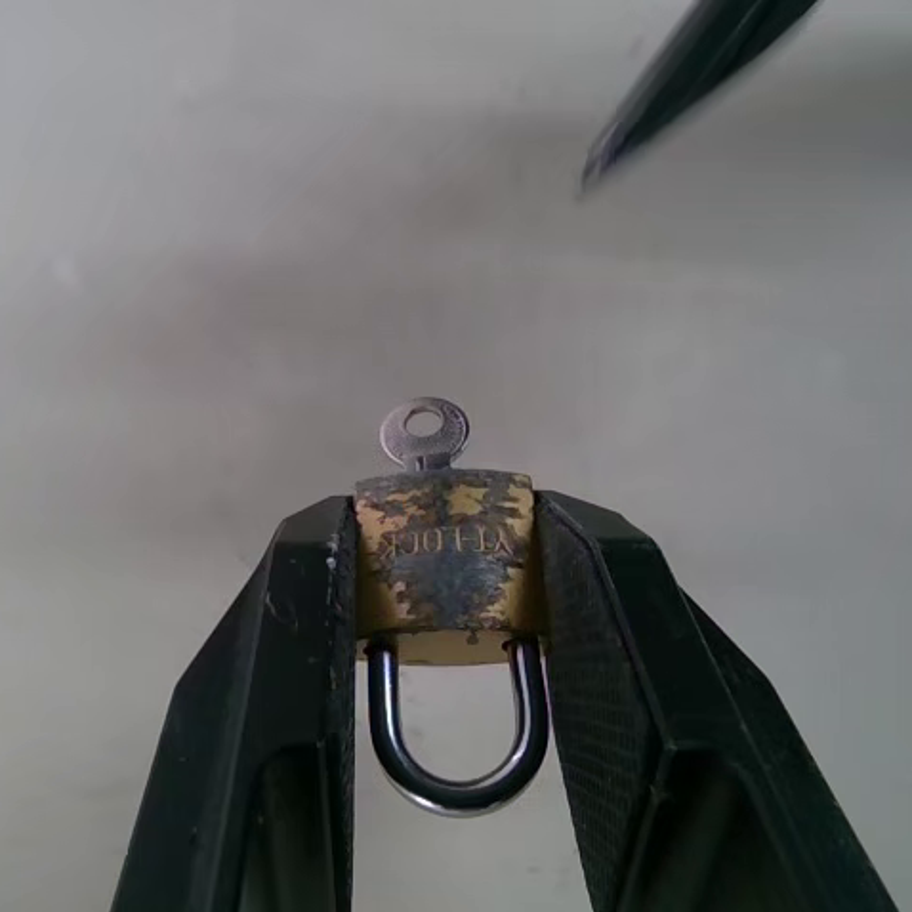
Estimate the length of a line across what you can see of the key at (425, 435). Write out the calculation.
Physical span ≈ 1.2 cm
Opposite edges: (380, 435), (468, 435)
Span in the image = 468 - 380 = 88 px
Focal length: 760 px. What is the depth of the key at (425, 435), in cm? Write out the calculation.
Distance = focal length × physical span / span in the image = 760 × 1.2 / 88 = 10.4 cm
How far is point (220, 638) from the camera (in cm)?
7.5
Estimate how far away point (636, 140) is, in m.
0.115
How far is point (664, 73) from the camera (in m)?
0.112
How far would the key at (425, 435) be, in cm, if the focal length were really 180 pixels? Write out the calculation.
Distance = focal length × physical span / span in the image = 180 × 1.2 / 88 = 2.5 cm
